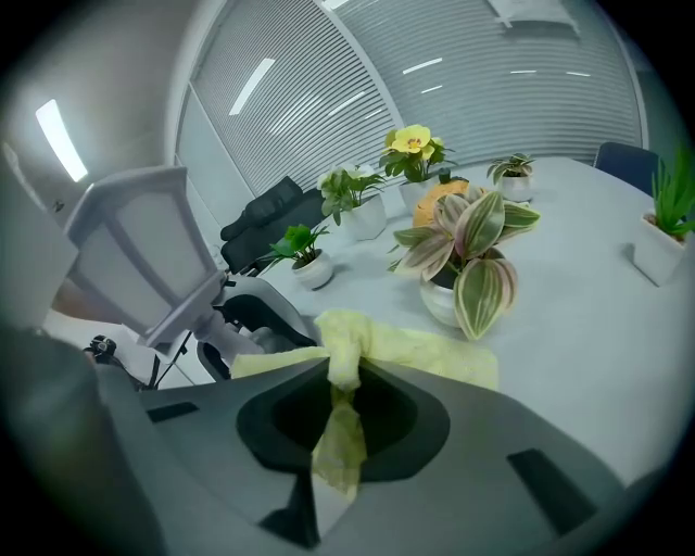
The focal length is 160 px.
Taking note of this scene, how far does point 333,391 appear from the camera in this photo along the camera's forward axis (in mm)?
91

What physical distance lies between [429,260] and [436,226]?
0.068 ft

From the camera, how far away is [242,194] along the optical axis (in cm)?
117.3

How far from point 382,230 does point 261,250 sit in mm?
828

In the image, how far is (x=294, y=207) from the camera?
0.826 metres

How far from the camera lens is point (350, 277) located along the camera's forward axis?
23.1 cm

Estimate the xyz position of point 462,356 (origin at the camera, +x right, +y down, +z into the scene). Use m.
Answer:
(0.088, 0.060, 0.101)

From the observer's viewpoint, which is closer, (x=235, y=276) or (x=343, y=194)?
(x=235, y=276)

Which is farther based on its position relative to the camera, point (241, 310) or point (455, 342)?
point (241, 310)

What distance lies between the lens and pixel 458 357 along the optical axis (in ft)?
0.331

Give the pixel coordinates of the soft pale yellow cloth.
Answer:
(418, 351)

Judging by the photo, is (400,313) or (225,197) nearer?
(400,313)

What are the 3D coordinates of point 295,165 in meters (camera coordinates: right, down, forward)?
(-0.278, -0.631, 0.796)

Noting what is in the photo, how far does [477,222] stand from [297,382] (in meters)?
0.120

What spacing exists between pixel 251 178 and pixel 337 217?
119.5 cm

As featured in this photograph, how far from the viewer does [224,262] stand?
4.131ft

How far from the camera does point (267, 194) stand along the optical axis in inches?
32.54

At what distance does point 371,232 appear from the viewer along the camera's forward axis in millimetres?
294
